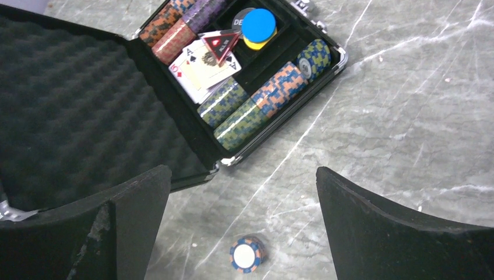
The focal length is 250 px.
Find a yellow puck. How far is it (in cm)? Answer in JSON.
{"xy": [256, 46], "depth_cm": 37.0}
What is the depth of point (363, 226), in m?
0.086
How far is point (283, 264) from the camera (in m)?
0.317
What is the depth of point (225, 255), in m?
0.345
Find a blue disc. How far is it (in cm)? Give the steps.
Location: (260, 21)
Edge pixels: (242, 25), (275, 25)
Apparent size = 275 - 242 = 33 px
Physical size ~ 4.9 cm
Distance = focal length * physical size / apparent size = 250 * 4.9 / 33 = 37.1 cm
